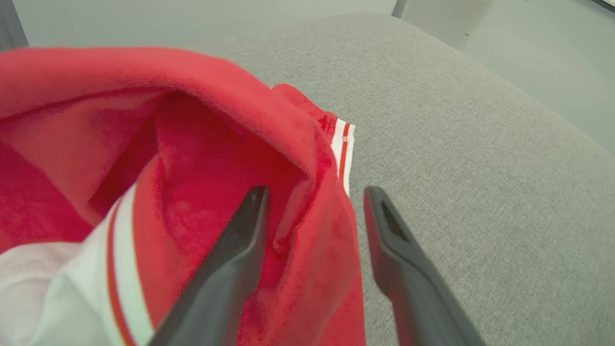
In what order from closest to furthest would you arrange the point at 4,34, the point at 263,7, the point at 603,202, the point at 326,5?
the point at 603,202 < the point at 4,34 < the point at 263,7 < the point at 326,5

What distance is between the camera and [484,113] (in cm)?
38.1

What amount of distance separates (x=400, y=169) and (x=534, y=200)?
138 millimetres

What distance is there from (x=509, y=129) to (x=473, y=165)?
112 millimetres

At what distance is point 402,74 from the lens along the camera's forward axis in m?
0.393

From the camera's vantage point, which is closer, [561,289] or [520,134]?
[561,289]

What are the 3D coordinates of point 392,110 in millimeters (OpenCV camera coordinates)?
(86, -63, 331)

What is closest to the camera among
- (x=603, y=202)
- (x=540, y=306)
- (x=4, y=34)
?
(x=540, y=306)

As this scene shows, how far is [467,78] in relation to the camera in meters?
0.440

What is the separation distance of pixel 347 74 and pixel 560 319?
0.287m

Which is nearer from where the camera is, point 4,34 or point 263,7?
point 4,34

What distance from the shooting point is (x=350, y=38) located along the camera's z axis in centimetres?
43.7

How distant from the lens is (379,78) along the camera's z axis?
0.372m

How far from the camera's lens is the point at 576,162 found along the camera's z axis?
0.366m

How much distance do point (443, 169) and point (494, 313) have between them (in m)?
0.123

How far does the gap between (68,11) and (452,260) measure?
0.590m

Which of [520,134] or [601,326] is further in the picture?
[520,134]

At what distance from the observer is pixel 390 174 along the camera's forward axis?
26.4 centimetres

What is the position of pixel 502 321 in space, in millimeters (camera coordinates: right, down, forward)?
(127, 97, 206)

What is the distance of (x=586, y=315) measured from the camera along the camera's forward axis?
23.0 centimetres

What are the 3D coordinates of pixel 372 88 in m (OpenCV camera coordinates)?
(0.070, -0.090, 0.352)

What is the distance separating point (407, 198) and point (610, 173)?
1.004ft

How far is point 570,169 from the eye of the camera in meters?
0.350
